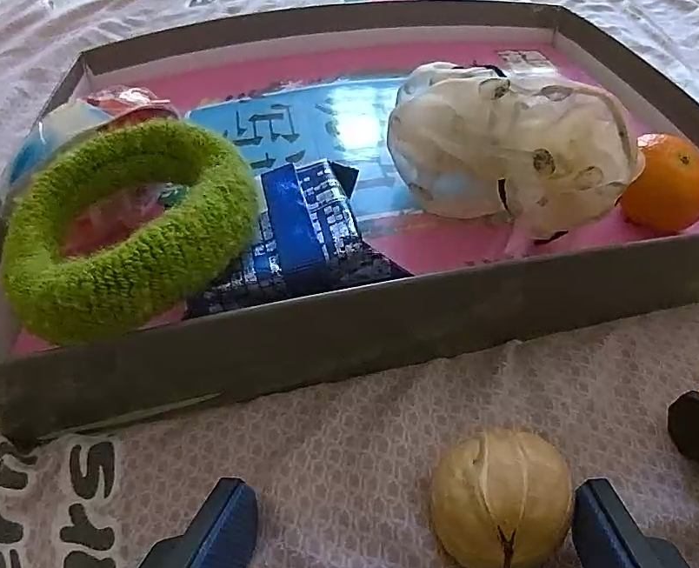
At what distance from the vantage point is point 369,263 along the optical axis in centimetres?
14.2

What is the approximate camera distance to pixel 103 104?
166 mm

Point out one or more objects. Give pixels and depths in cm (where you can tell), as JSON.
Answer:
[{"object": "green fuzzy ring", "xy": [129, 232]}, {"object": "blue snack packet", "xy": [302, 223], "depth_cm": 15.0}, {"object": "tan walnut-like ball", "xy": [502, 502], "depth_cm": 10.0}]

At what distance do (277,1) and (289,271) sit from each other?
32.6 centimetres

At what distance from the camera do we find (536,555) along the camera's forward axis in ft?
0.320

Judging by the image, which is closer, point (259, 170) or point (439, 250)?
point (439, 250)

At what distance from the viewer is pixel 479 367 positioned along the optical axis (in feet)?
0.491

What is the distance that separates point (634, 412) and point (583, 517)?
0.052 metres

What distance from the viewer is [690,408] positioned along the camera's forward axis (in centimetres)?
12.2

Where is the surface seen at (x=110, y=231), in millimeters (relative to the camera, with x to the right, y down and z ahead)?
(-78, -18, 163)

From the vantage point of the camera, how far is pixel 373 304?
0.133 m

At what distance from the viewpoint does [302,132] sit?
237 millimetres

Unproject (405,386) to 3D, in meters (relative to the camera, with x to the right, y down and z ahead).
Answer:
(0.015, 0.028, 0.146)

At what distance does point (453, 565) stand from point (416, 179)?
0.394ft

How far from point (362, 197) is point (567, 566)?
14.5cm

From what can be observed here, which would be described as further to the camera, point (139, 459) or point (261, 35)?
point (261, 35)

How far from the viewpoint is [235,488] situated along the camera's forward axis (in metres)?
0.111
